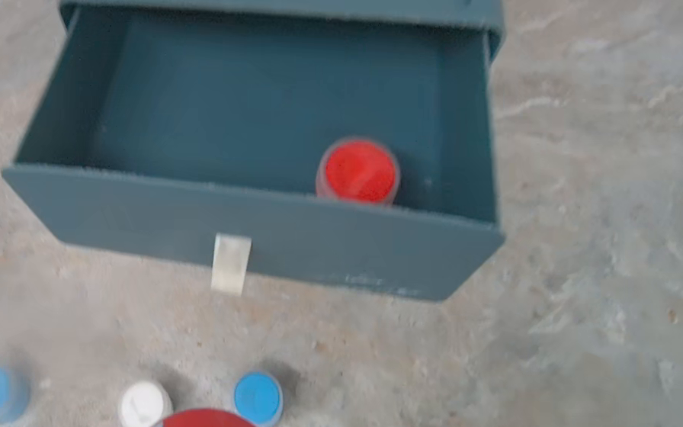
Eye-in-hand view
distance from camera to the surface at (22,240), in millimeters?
In this image, the depth of the surface at (22,240) is roughly 381 millimeters.

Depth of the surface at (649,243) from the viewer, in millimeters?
The z-distance from the camera to the surface at (649,243) is 450 millimeters.

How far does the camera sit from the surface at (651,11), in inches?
Seen from the camera, the surface at (651,11) lies at a depth of 22.0 inches.

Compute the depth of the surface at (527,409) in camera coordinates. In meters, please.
Relative to the camera, the surface at (527,409) sits at a depth of 0.384 meters.

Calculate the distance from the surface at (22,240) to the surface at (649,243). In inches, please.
The straight-line distance between the surface at (22,240) and the surface at (649,243) is 19.1 inches.

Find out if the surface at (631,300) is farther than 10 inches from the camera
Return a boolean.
True

